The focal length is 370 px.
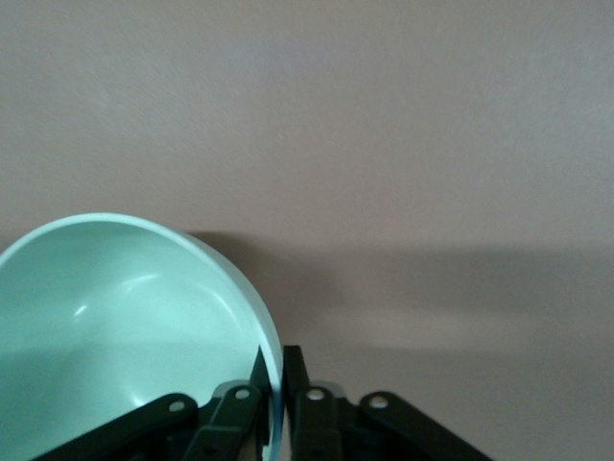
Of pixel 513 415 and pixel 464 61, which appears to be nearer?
pixel 464 61

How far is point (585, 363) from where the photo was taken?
18.5 centimetres

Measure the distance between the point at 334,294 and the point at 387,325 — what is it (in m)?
0.031

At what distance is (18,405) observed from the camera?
0.156 meters

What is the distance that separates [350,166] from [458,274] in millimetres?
75

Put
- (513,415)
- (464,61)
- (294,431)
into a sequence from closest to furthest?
1. (294,431)
2. (464,61)
3. (513,415)

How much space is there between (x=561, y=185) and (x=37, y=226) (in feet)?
0.860

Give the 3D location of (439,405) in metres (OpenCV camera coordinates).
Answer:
(0.068, 0.090, 0.191)

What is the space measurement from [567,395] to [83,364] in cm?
23.9

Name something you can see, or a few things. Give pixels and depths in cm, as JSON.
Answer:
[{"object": "green bowl", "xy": [126, 327], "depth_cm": 18.0}]

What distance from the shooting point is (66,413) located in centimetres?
16.9

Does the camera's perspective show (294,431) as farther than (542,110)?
No

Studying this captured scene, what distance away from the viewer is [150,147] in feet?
0.600

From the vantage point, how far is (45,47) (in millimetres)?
180

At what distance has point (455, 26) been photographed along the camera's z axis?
0.168m

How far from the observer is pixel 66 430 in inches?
6.58

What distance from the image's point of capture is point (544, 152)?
0.173m

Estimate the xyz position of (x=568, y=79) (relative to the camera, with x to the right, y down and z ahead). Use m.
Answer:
(0.119, -0.070, 0.168)
